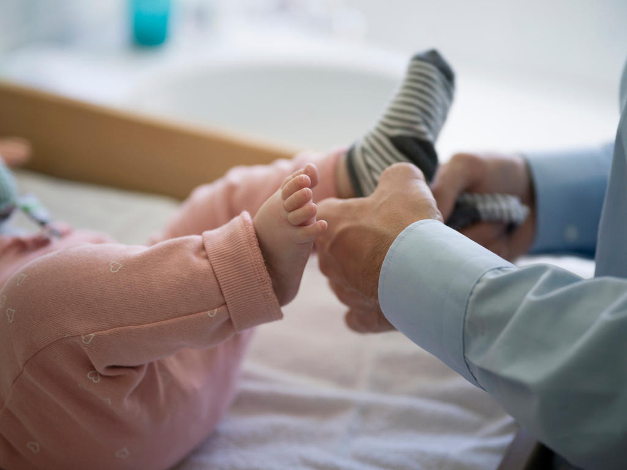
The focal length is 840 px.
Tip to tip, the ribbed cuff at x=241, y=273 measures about 8.1 centimeters.
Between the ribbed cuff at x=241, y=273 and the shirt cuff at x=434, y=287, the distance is 15.1 centimeters.
